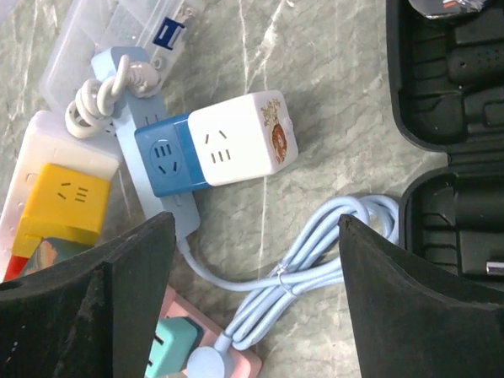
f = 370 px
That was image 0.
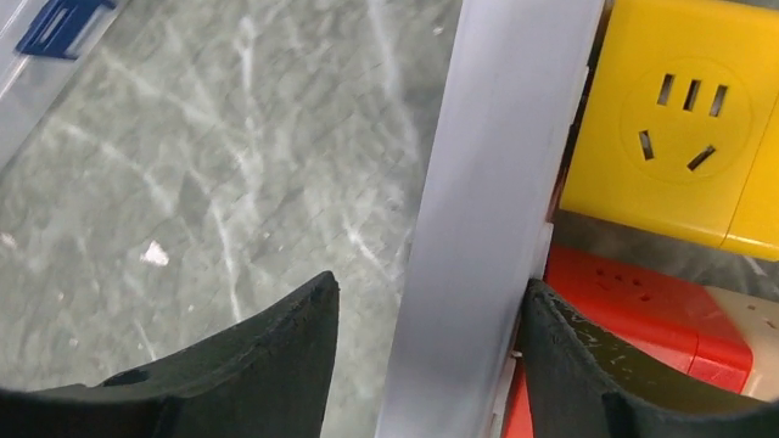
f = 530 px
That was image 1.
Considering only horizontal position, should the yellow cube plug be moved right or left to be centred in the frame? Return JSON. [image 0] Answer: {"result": "right"}
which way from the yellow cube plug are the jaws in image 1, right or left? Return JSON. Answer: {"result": "left"}
